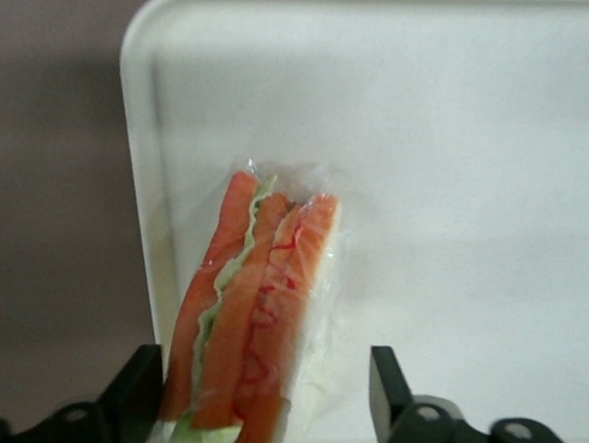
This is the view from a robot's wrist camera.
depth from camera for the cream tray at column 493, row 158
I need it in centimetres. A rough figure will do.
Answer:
22 cm
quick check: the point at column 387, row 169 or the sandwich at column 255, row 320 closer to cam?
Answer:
The sandwich at column 255, row 320
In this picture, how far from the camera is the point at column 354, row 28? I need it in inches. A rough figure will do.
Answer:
8 in
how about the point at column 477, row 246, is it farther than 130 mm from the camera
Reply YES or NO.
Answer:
YES
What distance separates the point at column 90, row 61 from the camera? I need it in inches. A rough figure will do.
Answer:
8 in
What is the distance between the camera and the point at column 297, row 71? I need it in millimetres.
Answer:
203 mm
